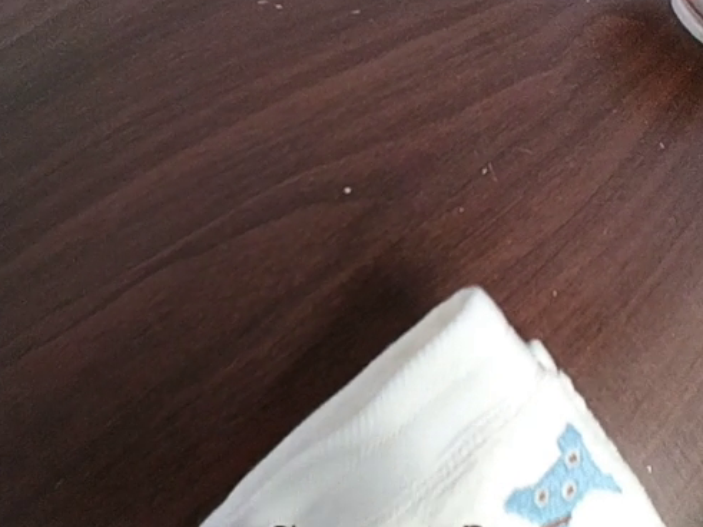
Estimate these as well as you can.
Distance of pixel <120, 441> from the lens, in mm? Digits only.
119
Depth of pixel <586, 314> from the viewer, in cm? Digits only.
15.2
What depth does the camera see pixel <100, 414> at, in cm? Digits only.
12.0
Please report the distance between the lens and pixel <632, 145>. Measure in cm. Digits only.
18.0
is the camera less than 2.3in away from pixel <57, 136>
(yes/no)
no
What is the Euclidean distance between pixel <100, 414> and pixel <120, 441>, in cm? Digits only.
1.0
